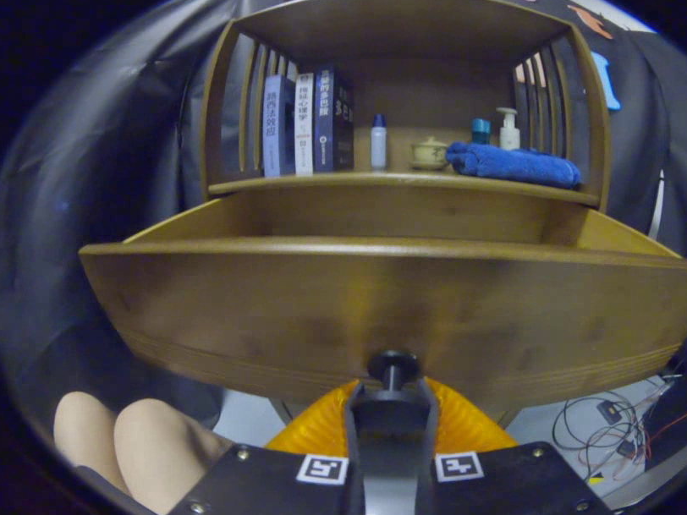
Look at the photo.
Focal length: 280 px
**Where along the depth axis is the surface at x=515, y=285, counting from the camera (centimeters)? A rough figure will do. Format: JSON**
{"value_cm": 11}

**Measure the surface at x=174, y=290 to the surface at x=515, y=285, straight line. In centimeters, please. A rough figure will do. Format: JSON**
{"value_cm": 20}

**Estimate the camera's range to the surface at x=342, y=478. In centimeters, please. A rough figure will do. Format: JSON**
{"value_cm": 5}

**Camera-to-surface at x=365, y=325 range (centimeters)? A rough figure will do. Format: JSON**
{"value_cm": 14}

